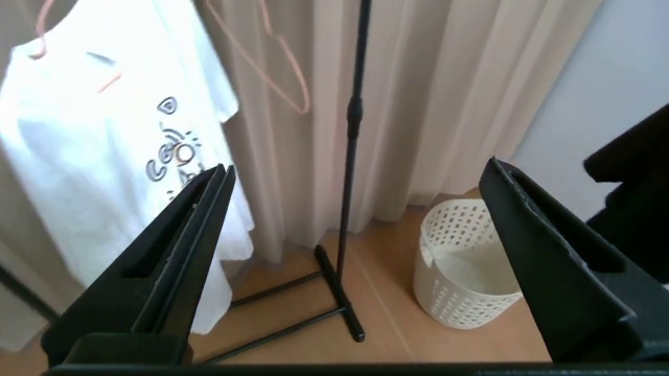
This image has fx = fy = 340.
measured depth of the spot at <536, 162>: 1.48 meters
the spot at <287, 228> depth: 1.37 meters
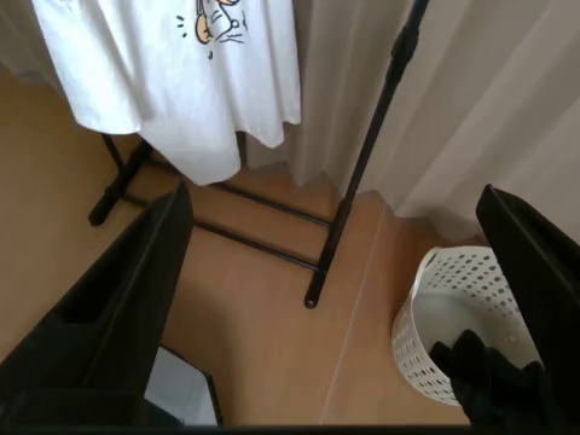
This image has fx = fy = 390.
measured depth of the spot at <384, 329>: 1.21 meters
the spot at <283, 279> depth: 1.27 meters
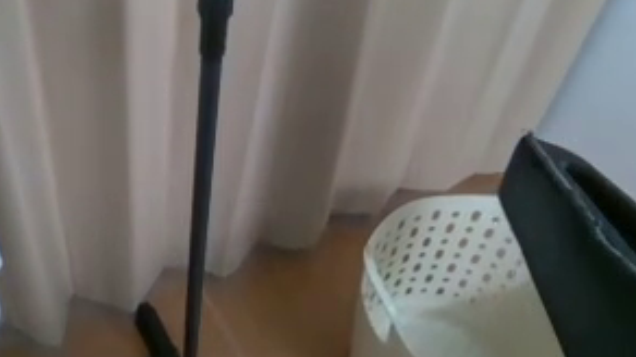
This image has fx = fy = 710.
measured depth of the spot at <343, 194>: 1.53 meters
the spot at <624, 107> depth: 1.53 meters
